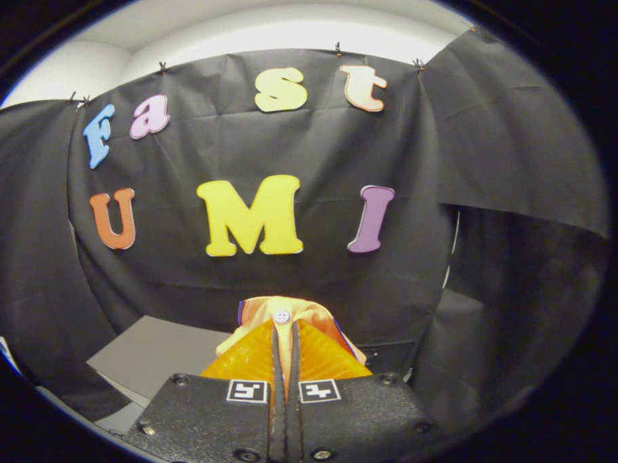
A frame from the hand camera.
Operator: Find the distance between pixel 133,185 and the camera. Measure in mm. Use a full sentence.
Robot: Pixel 133,185 lies at roughly 652 mm from the camera.
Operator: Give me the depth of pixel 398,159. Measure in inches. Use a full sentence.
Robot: Pixel 398,159 has a depth from the camera of 28.1 in.
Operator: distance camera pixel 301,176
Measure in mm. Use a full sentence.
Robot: Along the camera's viewing axis, pixel 301,176 is 706 mm out.
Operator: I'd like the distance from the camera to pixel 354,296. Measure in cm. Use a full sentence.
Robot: From where the picture was taken, pixel 354,296 is about 83.1 cm away.
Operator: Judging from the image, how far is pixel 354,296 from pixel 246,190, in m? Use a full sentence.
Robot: The estimated distance from pixel 246,190 to pixel 354,296 is 0.614 m.
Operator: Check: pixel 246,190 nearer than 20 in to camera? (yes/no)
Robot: no
